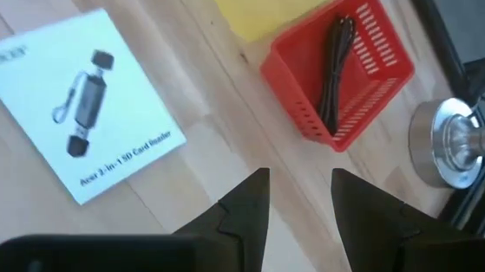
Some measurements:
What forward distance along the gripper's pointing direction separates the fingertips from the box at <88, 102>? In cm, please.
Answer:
~9.3 cm
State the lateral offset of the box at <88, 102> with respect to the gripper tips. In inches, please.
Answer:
left by 5.6 in
